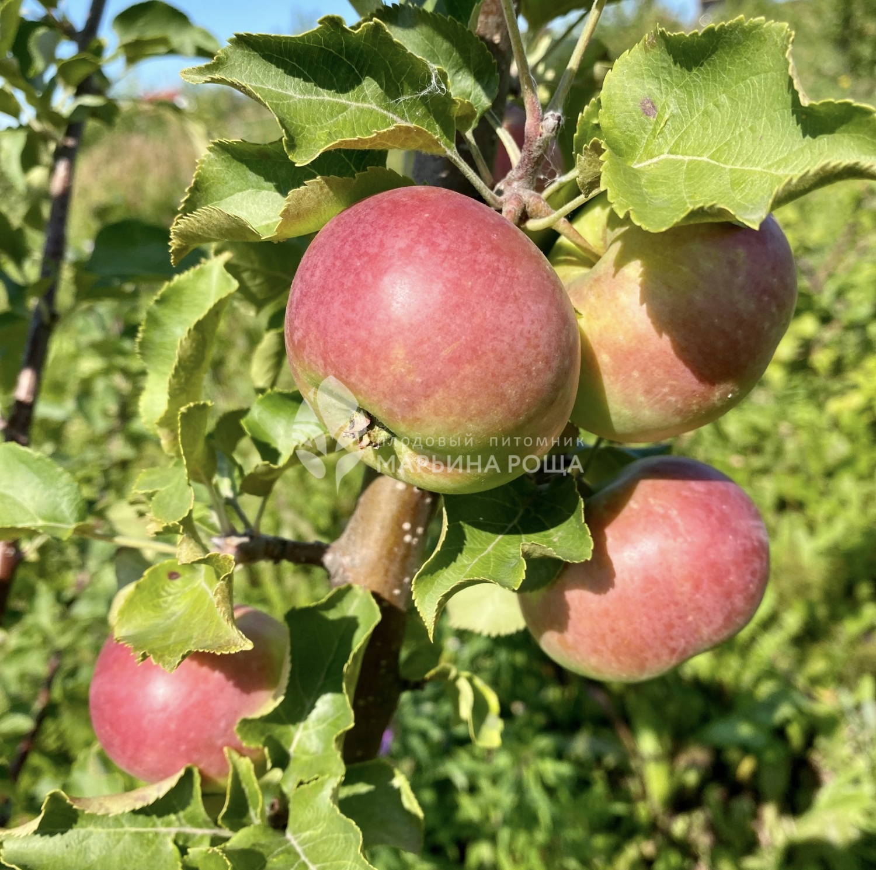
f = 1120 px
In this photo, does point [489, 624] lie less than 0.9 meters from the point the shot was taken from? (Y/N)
Y.
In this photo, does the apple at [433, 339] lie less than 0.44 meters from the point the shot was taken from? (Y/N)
Y.
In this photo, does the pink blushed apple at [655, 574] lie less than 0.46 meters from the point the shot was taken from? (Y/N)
Y.
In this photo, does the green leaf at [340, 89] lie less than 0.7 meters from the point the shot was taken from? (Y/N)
Y.
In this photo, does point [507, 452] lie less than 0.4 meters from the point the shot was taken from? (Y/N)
Y.
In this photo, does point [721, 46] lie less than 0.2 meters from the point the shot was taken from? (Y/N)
N.
